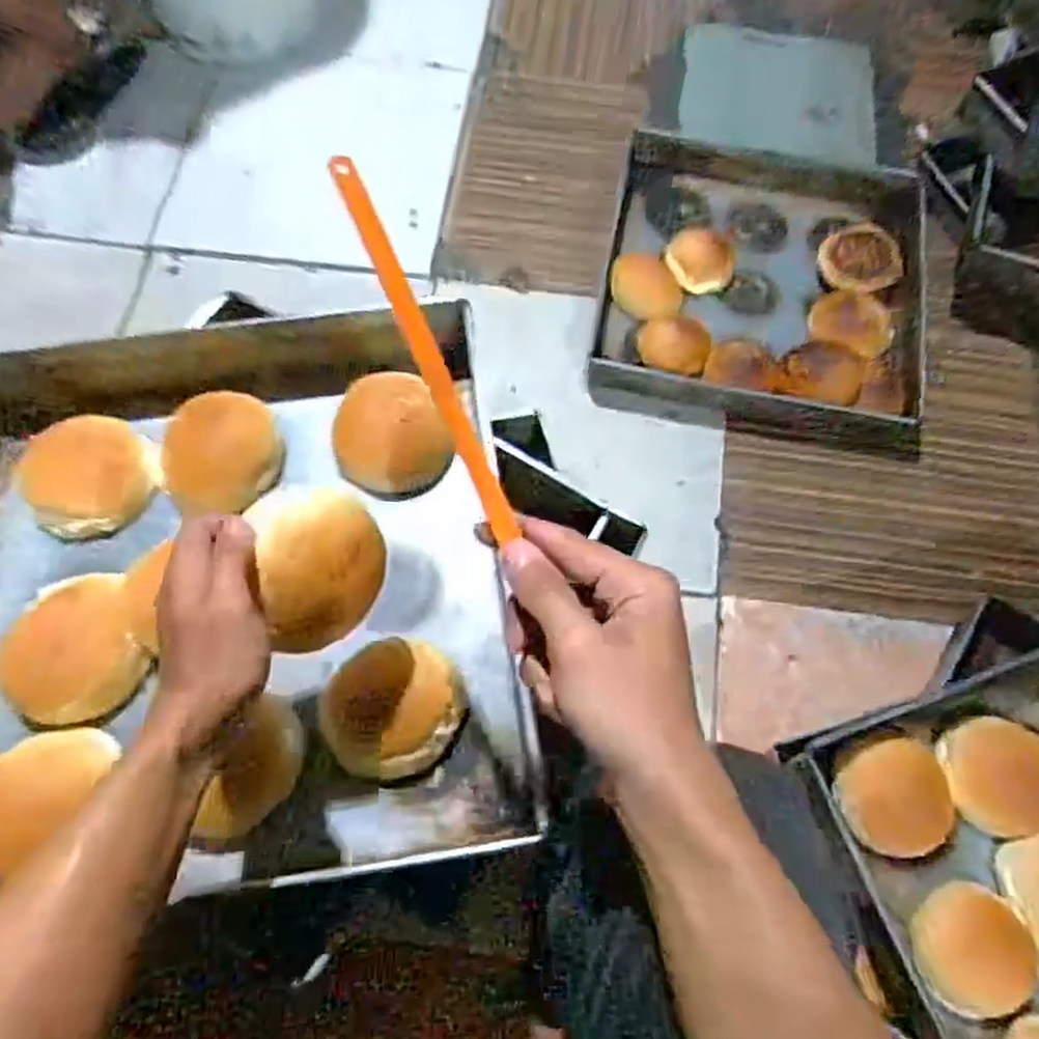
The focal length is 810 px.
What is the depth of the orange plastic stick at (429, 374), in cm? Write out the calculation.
Edge pixels: (337, 156), (511, 541)
Physical size ~ 18.9 cm
Apparent size = sqrt((511 - 337)**2 + (541 - 156)**2) = 422 px
Depth = focal length * physical size / apparent size = 810 * 18.9 / 422 = 36.3 cm
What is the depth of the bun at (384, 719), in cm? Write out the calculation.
Edge pixels: (318, 708), (468, 708)
Physical size ~ 10.7 cm
Apparent size = 468 - 318 = 150 px
Depth = focal length * physical size / apparent size = 810 * 10.7 / 150 = 57.8 cm
